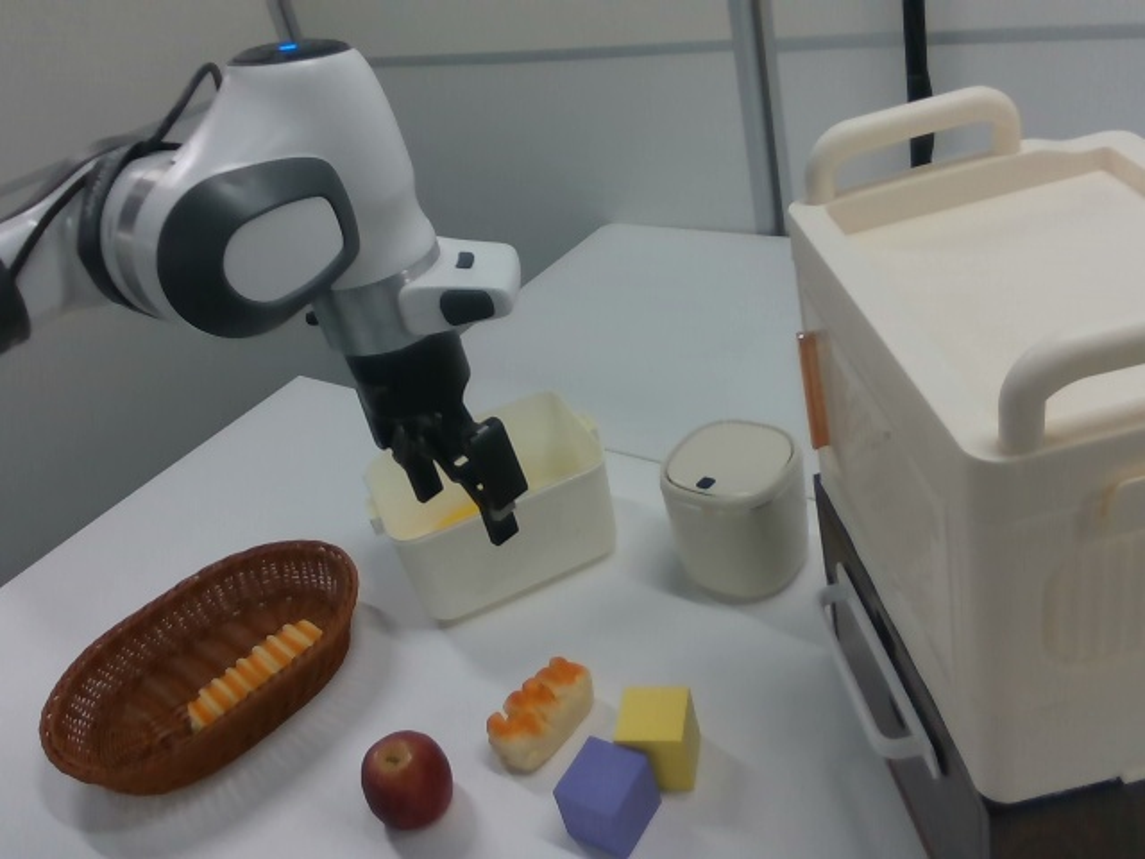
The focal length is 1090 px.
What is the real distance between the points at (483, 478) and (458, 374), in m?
0.070
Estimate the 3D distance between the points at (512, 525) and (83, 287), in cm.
31.0
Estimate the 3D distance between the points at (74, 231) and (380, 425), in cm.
25.5
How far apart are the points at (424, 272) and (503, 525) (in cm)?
18.9
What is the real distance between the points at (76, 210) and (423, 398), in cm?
22.7
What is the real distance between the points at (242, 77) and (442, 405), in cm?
23.2
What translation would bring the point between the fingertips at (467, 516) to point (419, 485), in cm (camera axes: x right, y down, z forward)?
-3.8, -2.1, 1.7
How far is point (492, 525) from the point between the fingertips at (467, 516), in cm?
5.4
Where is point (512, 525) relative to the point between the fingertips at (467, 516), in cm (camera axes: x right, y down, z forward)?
3.5, 0.3, -4.4
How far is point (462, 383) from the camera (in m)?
0.713
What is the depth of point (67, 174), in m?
0.632
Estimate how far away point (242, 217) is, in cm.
55.3
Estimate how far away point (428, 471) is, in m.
0.818
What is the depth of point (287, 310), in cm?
59.1
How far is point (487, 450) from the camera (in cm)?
69.9
